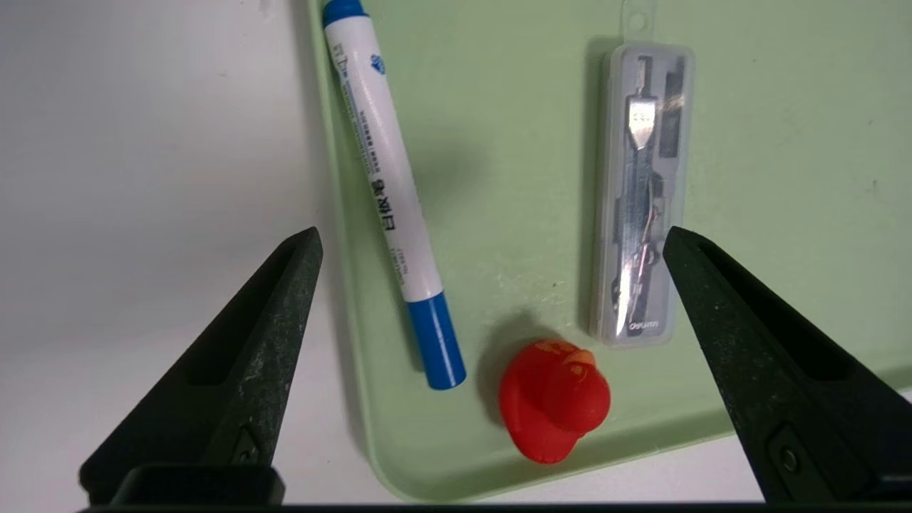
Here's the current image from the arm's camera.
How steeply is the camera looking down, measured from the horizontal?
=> 72 deg.
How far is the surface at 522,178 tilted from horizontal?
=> 0 deg.
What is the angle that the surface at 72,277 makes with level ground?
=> 0 deg.
